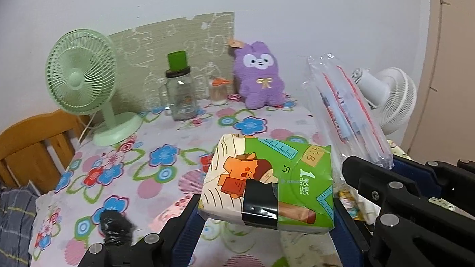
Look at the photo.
1. If the gripper traveled in a straight line from the camera to each object, which trip would be shorter, the green tissue pack at (x=268, y=186) or the small toothpick jar at (x=219, y=90)?
the green tissue pack
2. Rejecting the object shown lower in the frame, which of the small toothpick jar at (x=219, y=90) or the green tissue pack at (x=268, y=186) would be chosen?
the small toothpick jar
3. If image x increased to the left instead, would the x of the green lid at (x=177, y=60) minus the x of the green tissue pack at (x=268, y=186) be negative or positive?
positive
4. If a person looks straight into the lens, is the green lid at (x=177, y=60) on their left side relative to the green tissue pack at (x=268, y=186)?
no
